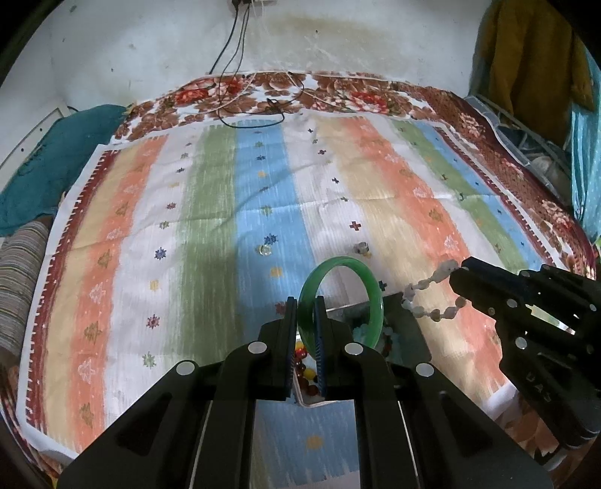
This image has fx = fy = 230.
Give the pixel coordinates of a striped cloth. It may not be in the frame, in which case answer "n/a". (210, 211)
